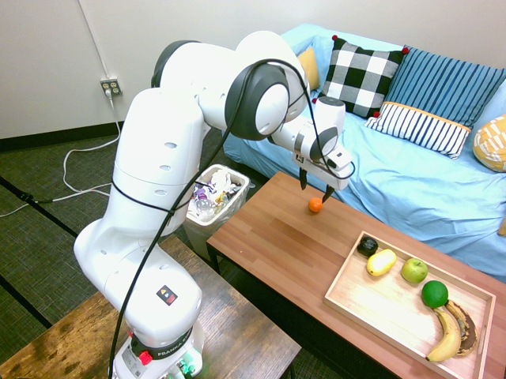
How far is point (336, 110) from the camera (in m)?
0.792
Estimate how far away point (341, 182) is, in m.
0.898
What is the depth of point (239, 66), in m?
0.412
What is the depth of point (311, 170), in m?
0.980
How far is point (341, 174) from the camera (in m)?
0.883
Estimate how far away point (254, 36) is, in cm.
49.9
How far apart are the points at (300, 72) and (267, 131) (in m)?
0.160
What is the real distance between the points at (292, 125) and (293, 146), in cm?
5.2
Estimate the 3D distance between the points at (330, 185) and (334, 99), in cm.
26.0
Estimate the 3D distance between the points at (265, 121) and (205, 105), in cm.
8.8
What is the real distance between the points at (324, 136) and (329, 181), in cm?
21.0
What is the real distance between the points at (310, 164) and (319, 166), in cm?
3.6
